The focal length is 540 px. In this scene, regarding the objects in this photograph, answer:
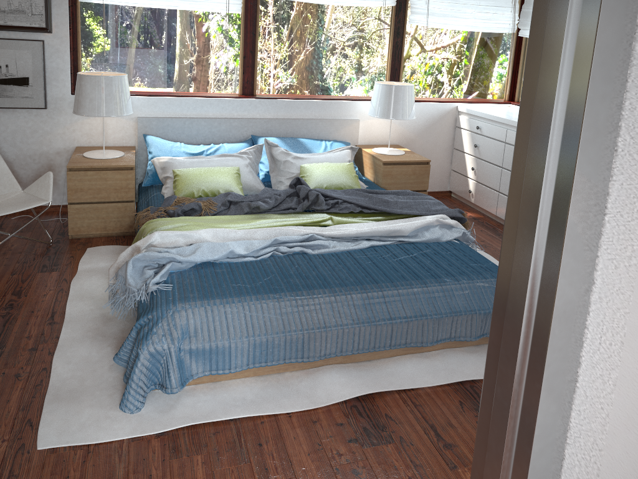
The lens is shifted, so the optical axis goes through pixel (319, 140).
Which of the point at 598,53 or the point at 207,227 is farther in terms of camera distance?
the point at 207,227

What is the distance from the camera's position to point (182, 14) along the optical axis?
14.3 ft

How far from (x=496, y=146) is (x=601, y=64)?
4234 millimetres

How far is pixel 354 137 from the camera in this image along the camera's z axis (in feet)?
15.9

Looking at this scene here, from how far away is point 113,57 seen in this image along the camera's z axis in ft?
14.0

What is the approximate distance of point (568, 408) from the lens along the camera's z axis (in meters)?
0.60

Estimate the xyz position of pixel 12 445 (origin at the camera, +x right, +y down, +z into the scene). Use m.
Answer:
(-1.07, 1.06, 1.90)

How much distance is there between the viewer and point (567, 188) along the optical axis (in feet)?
1.80

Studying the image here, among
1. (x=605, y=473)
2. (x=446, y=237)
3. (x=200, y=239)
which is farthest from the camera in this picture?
(x=446, y=237)

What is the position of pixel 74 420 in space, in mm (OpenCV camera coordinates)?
(-905, 1035, 2013)

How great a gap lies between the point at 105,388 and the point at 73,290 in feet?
3.05

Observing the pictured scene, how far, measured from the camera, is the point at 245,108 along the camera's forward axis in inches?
178

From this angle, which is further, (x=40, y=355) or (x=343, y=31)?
(x=343, y=31)

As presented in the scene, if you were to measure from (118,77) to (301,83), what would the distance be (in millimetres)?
1598

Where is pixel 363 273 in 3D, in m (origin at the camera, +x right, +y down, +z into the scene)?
(0.22, 0.67, 2.74)

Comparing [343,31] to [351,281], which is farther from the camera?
[343,31]

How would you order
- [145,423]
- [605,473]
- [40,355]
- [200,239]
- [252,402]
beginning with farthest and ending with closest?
[200,239] > [40,355] > [252,402] > [145,423] > [605,473]

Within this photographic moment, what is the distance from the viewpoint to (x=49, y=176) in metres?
3.53

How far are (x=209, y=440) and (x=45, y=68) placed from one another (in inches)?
120

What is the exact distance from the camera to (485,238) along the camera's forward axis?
4196mm

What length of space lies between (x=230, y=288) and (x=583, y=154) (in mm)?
2171

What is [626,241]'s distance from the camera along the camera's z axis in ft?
1.78

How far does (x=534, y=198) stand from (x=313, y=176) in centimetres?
340
